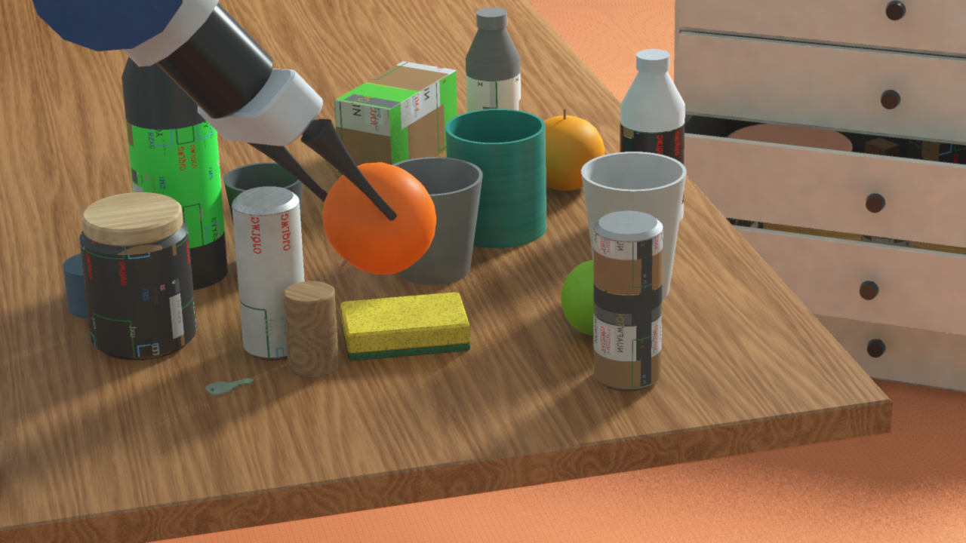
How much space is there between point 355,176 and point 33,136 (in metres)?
0.819

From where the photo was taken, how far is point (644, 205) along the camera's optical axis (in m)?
1.769

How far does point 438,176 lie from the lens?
1901 mm

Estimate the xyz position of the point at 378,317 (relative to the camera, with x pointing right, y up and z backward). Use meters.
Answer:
(-0.085, -0.037, -1.756)

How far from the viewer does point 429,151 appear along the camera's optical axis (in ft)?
6.991

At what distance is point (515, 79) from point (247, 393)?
0.531 metres

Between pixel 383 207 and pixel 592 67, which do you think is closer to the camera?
pixel 383 207

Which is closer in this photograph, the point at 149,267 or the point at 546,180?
the point at 149,267

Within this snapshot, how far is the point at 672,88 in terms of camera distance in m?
1.934

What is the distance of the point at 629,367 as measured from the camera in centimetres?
166.6

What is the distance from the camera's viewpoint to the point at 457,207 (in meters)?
1.833

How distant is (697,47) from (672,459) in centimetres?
151.9

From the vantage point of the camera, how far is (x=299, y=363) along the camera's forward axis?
1.709m

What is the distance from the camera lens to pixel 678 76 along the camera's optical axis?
3.096 m

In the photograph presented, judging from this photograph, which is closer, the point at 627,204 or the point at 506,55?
the point at 627,204

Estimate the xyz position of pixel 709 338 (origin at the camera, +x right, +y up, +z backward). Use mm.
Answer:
(185, -55, -1760)

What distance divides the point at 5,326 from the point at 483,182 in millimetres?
433
